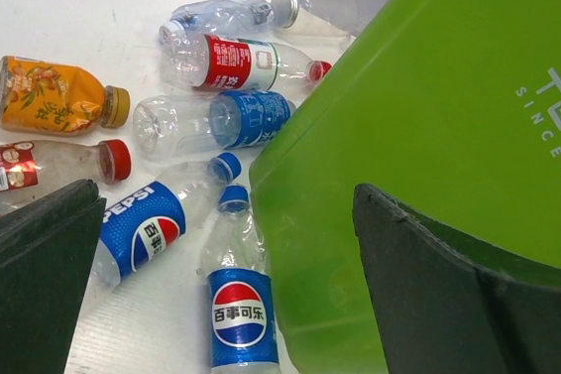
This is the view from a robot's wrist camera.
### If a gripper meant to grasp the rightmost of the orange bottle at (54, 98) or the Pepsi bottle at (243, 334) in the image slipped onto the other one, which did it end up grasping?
The orange bottle.

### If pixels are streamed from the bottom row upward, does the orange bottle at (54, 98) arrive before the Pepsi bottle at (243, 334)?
No.

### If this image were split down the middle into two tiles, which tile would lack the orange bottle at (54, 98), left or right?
Right.

